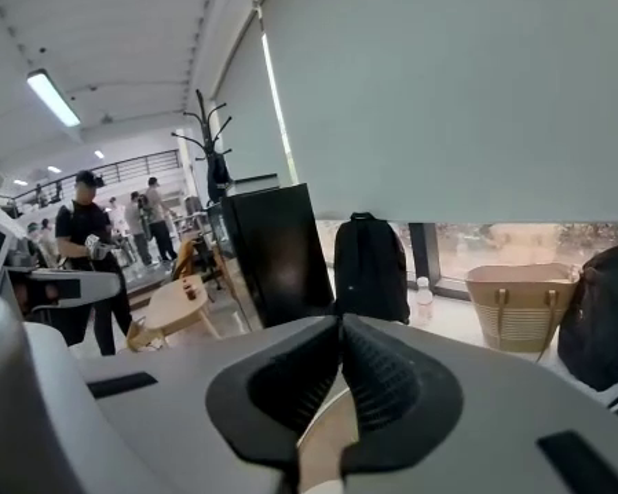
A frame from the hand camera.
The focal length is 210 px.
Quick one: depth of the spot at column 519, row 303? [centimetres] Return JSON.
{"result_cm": 45.7}
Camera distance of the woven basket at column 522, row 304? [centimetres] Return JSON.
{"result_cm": 45.1}
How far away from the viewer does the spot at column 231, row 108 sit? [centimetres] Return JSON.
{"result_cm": 219.4}
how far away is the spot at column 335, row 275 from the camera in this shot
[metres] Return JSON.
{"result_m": 1.064}
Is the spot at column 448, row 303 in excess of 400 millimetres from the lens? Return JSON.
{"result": true}
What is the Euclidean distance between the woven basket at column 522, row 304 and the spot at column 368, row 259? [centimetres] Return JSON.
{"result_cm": 63.9}
